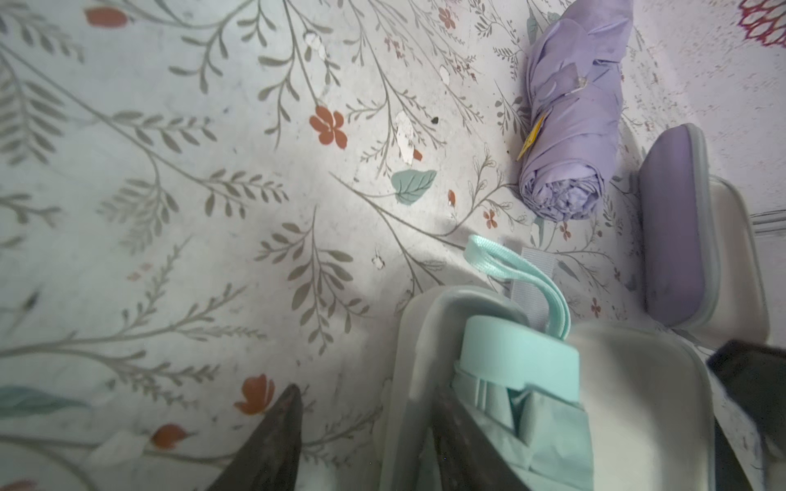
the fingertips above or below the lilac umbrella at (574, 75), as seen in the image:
below
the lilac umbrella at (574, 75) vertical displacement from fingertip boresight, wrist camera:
up 3.9 inches
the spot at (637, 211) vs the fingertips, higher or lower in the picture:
higher
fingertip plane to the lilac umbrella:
5.3 inches
